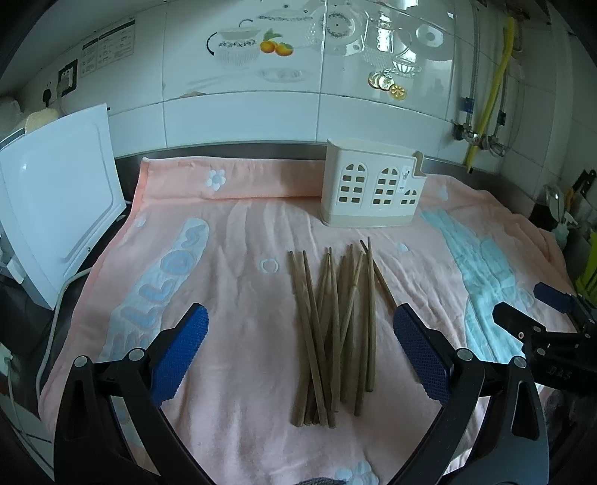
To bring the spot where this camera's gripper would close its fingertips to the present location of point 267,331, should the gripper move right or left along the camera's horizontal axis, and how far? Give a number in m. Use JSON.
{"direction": "left", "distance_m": 0.036}

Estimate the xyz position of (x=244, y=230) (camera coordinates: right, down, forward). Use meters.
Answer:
(-0.093, -0.019, 0.376)

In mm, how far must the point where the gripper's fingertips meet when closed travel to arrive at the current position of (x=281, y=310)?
134

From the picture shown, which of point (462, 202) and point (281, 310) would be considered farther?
point (462, 202)

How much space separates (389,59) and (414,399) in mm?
585

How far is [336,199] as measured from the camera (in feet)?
1.243

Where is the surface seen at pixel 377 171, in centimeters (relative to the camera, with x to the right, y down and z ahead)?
(12.4, -11.3, 34.9)

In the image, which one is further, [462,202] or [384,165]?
[462,202]

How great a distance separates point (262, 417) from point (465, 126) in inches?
27.20

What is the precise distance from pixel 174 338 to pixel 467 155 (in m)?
0.741

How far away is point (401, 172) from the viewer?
1.164ft

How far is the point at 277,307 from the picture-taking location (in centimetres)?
25.7

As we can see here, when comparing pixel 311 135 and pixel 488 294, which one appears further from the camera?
pixel 311 135

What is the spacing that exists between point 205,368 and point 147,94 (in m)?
0.515

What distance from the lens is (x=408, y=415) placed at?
15.4 cm

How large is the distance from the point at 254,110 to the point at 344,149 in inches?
8.62

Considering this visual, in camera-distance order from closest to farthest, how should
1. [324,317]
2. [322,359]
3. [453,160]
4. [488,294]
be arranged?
1. [322,359]
2. [324,317]
3. [488,294]
4. [453,160]

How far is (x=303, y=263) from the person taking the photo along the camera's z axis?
32.1cm

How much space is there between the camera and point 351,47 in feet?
1.103

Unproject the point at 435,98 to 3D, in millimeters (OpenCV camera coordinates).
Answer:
(327, -347, 408)

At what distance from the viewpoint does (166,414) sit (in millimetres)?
139

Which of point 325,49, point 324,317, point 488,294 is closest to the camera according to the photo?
point 324,317

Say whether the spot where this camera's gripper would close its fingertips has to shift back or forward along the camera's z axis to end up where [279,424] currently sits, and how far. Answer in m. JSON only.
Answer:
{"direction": "forward", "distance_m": 0.021}

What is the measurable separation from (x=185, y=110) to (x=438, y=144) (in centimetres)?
61.0

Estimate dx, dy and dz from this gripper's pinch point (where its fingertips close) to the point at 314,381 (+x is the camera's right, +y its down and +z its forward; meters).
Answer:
(0.013, 0.096, 0.055)

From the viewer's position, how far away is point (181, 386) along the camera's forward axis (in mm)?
166

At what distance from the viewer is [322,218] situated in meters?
0.422
